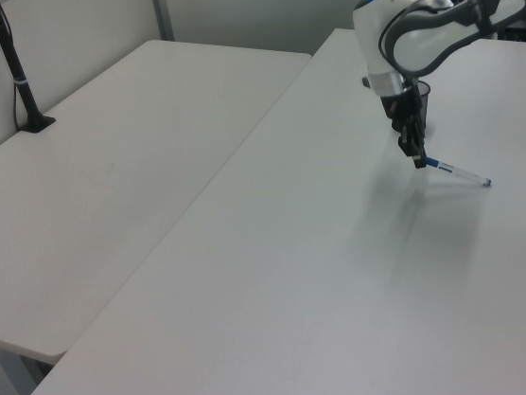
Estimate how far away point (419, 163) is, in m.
1.168
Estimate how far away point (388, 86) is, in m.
1.070
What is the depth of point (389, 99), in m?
1.094
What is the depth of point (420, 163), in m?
1.167
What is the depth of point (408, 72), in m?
0.958
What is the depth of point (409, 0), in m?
0.999
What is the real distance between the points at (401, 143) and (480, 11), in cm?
30.6
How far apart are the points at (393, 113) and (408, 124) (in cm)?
3.6
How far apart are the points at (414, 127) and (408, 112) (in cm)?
4.3
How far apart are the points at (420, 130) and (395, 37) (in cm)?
27.5
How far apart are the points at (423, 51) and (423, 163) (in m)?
0.310
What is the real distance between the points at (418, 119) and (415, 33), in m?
0.263
